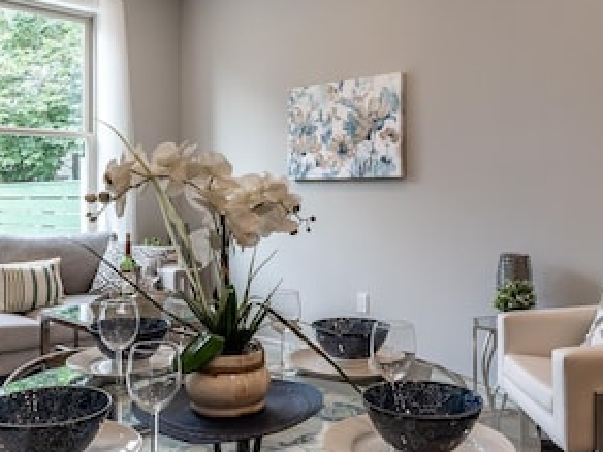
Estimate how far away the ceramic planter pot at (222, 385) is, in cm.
137.4
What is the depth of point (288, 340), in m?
1.594
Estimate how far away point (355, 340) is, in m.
1.652
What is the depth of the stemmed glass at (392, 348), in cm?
142.0
